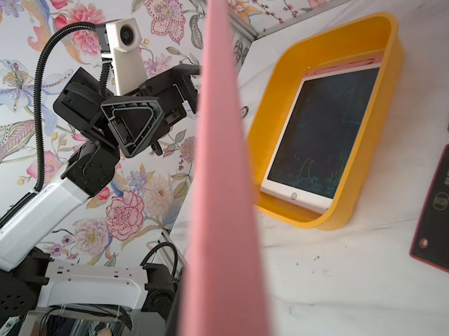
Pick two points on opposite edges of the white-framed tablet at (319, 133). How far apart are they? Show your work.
True size: about 27.8 cm
Edge pixels: (293, 202), (345, 65)
Size in the image = sqrt((345 - 293)^2 + (202 - 65)^2) = 147 px
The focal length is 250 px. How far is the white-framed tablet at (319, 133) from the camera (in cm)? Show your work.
Distance from the camera = focal length * true size / size in the image = 250 * 27.8 / 147 = 47.3 cm
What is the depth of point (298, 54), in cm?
55.3
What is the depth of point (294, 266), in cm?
42.8
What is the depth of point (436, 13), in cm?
39.3
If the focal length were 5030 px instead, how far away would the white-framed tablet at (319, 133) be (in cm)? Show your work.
Distance from the camera = focal length * true size / size in the image = 5030 * 27.8 / 147 = 951.3 cm
